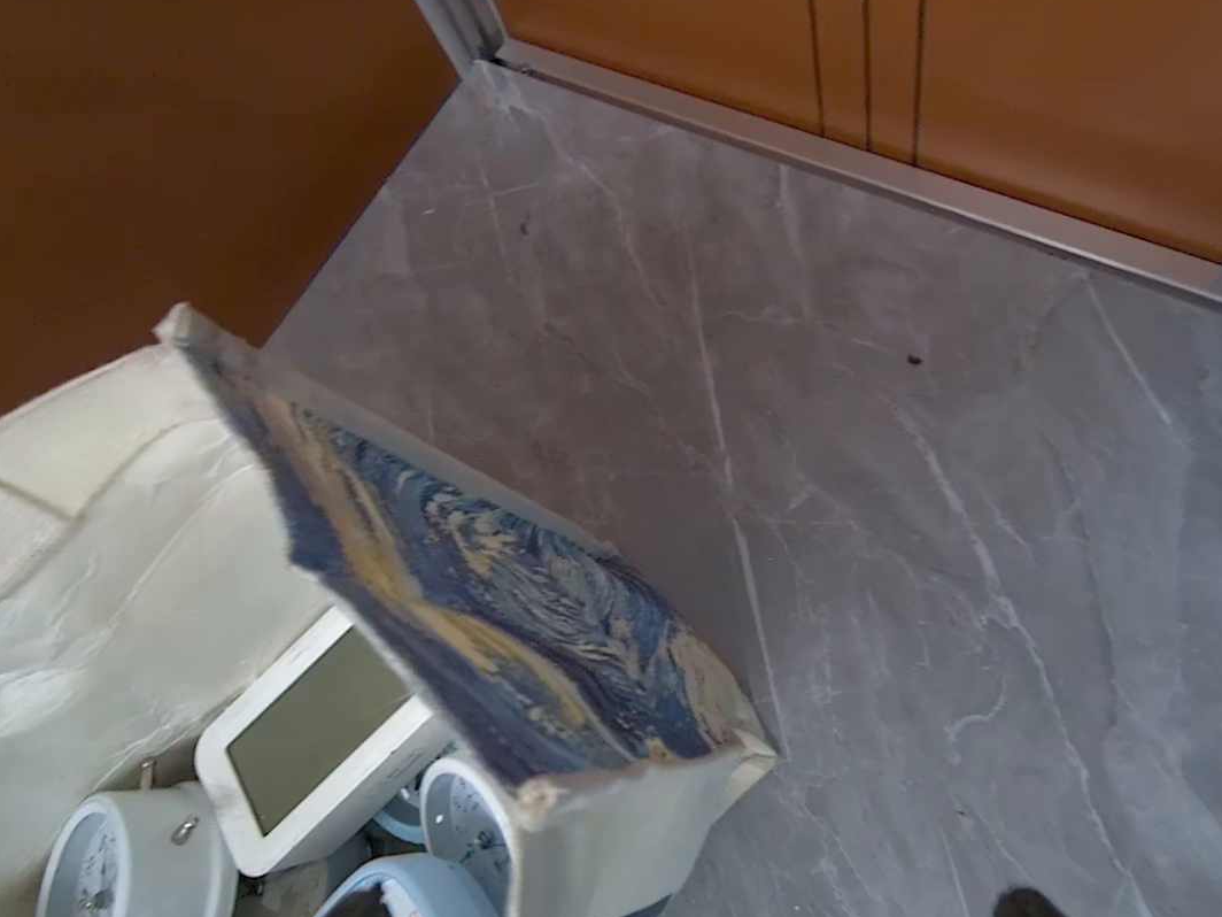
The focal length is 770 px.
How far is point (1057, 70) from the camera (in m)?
0.43
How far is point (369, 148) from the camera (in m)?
0.67
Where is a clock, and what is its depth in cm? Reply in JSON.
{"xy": [142, 879], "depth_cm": 31.4}
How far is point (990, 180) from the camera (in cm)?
52.1
